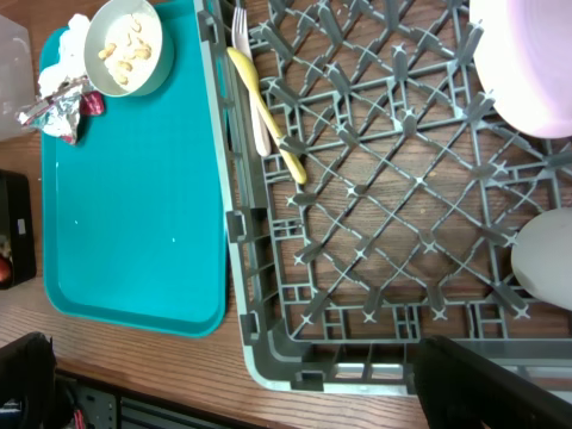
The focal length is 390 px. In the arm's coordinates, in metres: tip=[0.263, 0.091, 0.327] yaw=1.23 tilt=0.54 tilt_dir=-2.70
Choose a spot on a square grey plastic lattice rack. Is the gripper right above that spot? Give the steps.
Square grey plastic lattice rack: at (371, 248)
Where the gripper would land: (360, 231)
Gap right in the picture ≈ 0.011 m
Gap up in the picture ≈ -0.016 m
Picture right, in the arm's axes = (cos(yaw), sin(yaw)) = (cos(1.23), sin(1.23)) = (0.334, 0.942)
Picture up, in the arm's axes = (-sin(yaw), cos(yaw)) = (-0.942, 0.334)
Move = gap right * picture right + gap up * picture up = 0.011 * (0.334, 0.942) + (-0.016) * (-0.942, 0.334) = (0.019, 0.005) m
Target = tip + move = (0.263, 0.091) + (0.019, 0.005) = (0.282, 0.096) m
Length of the move = sqrt(0.019^2 + 0.005^2) = 0.01965 m
Lined up (within 0.02 m)? 0.01965 < 0.02, so yes
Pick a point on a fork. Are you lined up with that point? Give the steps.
Fork: at (241, 43)
Where the gripper would land: (360, 231)
Gap right in the picture ≈ -0.123 m
Gap up in the picture ≈ 0.196 m
Picture right, in the arm's axes = (cos(yaw), sin(yaw)) = (cos(1.23), sin(1.23)) = (0.334, 0.942)
Picture up, in the arm's axes = (-sin(yaw), cos(yaw)) = (-0.942, 0.334)
Move = gap right * picture right + gap up * picture up = -0.123 * (0.334, 0.942) + 0.196 * (-0.942, 0.334) = (-0.226, -0.050) m
Target = tip + move = (0.263, 0.091) + (-0.226, -0.050) = (0.037, 0.041) m
Length of the move = sqrt((-0.226)^2 + (-0.050)^2) = 0.231 m
Lined up (within 0.02 m)? 0.231 >= 0.02, so no
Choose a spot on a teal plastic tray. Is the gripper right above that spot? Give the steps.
Teal plastic tray: at (135, 234)
Where the gripper would land: (360, 231)
Gap right in the picture ≈ -0.289 m
Gap up in the picture ≈ -0.019 m
Picture right, in the arm's axes = (cos(yaw), sin(yaw)) = (cos(1.23), sin(1.23)) = (0.334, 0.942)
Picture up, in the arm's axes = (-sin(yaw), cos(yaw)) = (-0.942, 0.334)
Move = gap right * picture right + gap up * picture up = -0.289 * (0.334, 0.942) + (-0.019) * (-0.942, 0.334) = (-0.079, -0.279) m
Target = tip + move = (0.263, 0.091) + (-0.079, -0.279) = (0.184, -0.188) m
Length of the move = sqrt((-0.079)^2 + (-0.279)^2) = 0.290 m
Lined up (within 0.02 m)? 0.290 >= 0.02, so no
